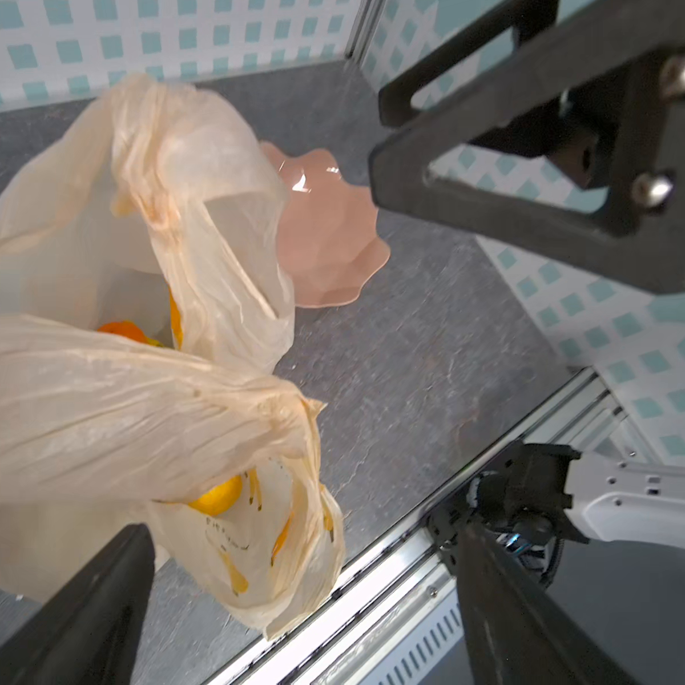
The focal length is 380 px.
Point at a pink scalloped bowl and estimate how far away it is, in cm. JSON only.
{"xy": [362, 262], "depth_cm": 55.7}
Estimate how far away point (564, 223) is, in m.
0.098
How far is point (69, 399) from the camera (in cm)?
11.9
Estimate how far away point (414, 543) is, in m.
0.467
